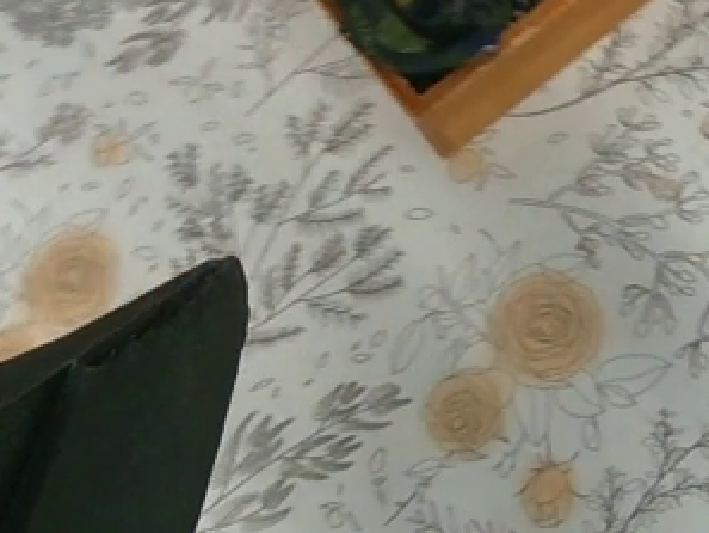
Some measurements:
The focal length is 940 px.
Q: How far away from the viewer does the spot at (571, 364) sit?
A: 12.7 in
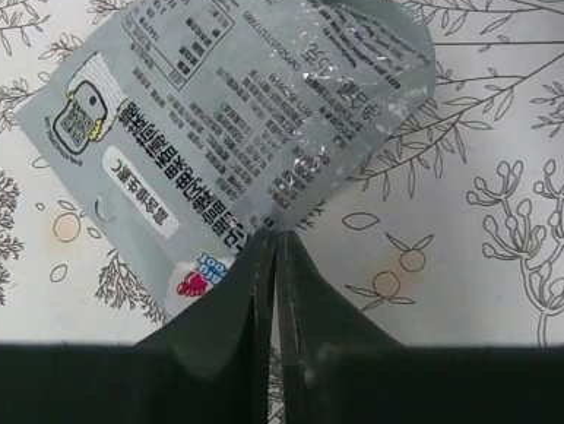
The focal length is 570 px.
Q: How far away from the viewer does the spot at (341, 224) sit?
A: 6.0 in
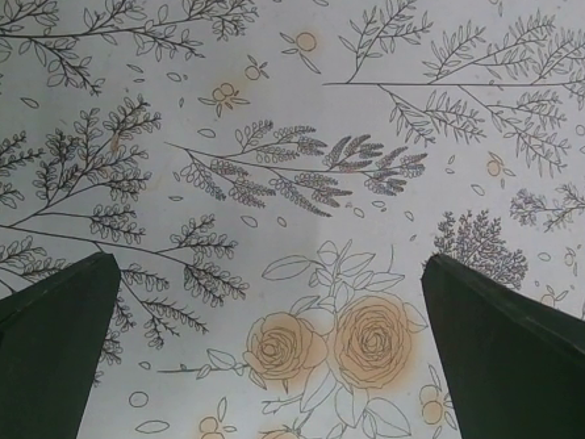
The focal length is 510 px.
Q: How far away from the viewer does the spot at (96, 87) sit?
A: 6.9 in
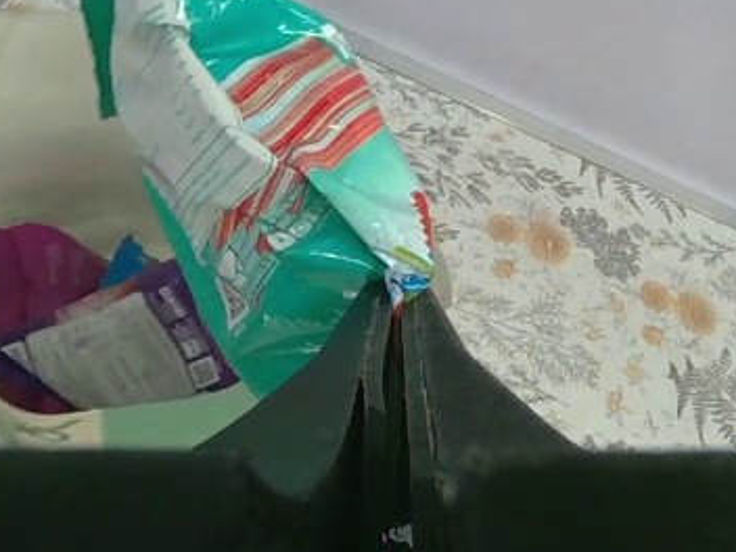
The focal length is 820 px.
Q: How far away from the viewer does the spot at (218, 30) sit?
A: 5.4 in
